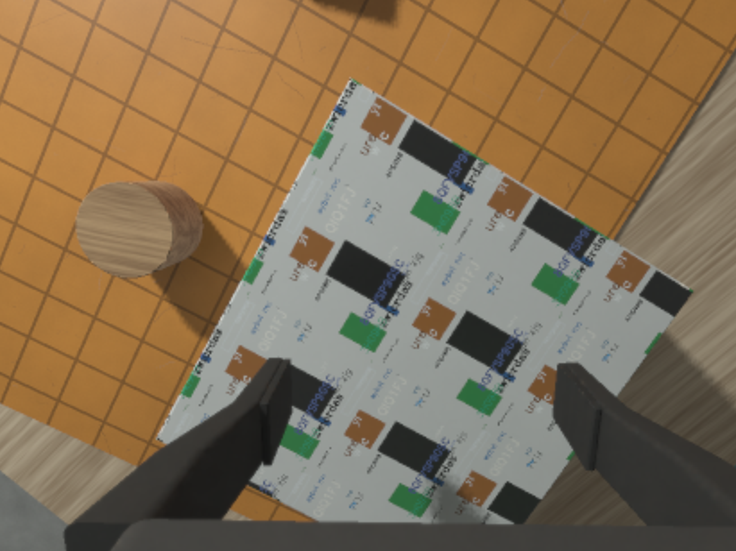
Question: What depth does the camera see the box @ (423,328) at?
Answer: Around 183 mm

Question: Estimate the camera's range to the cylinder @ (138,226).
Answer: Around 240 mm

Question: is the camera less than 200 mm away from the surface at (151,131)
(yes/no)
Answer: No

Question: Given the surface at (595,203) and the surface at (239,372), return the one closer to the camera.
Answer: The surface at (239,372)

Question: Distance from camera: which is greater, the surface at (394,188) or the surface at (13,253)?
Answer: The surface at (13,253)

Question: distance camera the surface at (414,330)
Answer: Around 183 mm

